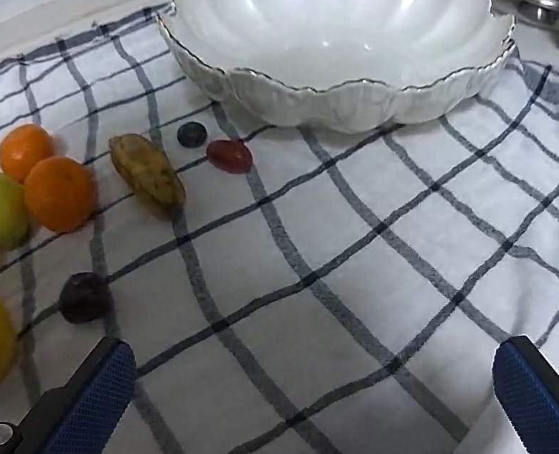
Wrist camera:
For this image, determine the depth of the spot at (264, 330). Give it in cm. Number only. 21.2
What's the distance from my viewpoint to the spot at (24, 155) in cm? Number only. 27.4
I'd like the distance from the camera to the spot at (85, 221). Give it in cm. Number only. 26.4
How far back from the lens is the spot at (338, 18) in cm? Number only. 40.9
